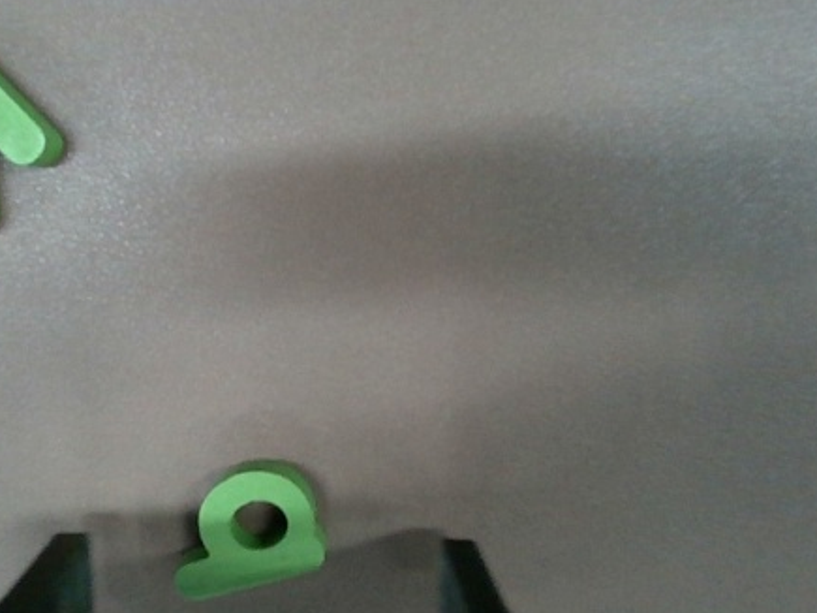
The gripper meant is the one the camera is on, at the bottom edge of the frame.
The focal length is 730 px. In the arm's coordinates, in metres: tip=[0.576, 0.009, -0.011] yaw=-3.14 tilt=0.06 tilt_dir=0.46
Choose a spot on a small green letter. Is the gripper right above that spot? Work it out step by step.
Small green letter: pixel (250, 529)
Going straight down, the gripper lands at: (264, 584)
Offset right in the picture ≈ -0.002 m
Offset up in the picture ≈ 0.015 m
Picture right, in the arm's axes = (cos(yaw), sin(yaw)) = (cos(-3.14), sin(-3.14)) = (-1.000, -0.002)
Picture up, in the arm's axes = (-sin(yaw), cos(yaw)) = (0.002, -1.000)
Move = offset right * picture right + offset up * picture up = -0.002 * (-1.000, -0.002) + 0.015 * (0.002, -1.000) = (0.002, -0.015) m
Target = tip + move = (0.576, 0.009) + (0.002, -0.015) = (0.578, -0.006) m
Length of the move = sqrt(0.002^2 + (-0.015)^2) = 0.015 m
Lined up (within 0.02 m)? 0.015 < 0.02, so yes
